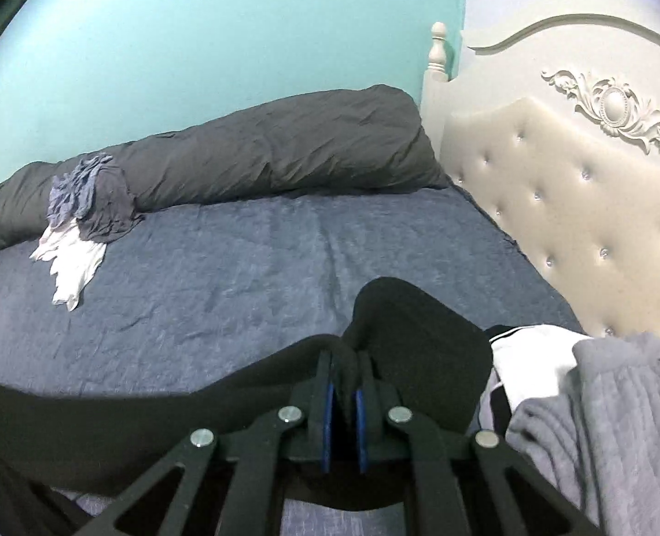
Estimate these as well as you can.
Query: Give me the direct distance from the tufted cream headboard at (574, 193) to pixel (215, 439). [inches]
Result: 23.0 in
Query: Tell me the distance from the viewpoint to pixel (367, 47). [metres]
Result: It's roughly 0.736 m from the lens.
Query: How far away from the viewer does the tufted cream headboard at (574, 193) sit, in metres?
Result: Roughly 0.355 m.
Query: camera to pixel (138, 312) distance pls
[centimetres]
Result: Depth: 41.8 cm.
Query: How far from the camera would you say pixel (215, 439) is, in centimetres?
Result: Somewhere near 6.4 cm.
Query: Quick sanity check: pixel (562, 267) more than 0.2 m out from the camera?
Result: yes
